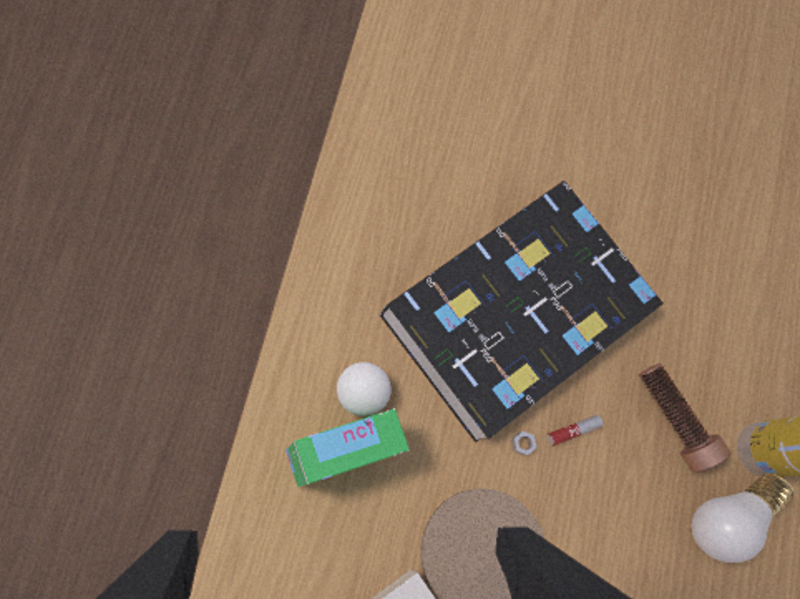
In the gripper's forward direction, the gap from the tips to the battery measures 34.6 centimetres.
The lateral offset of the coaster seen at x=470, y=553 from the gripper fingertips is 11.6 centimetres right.
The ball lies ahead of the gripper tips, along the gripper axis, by 32.1 centimetres.
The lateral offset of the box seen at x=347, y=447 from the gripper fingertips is 2.0 centimetres right.
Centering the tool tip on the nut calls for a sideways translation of 15.4 centimetres right.
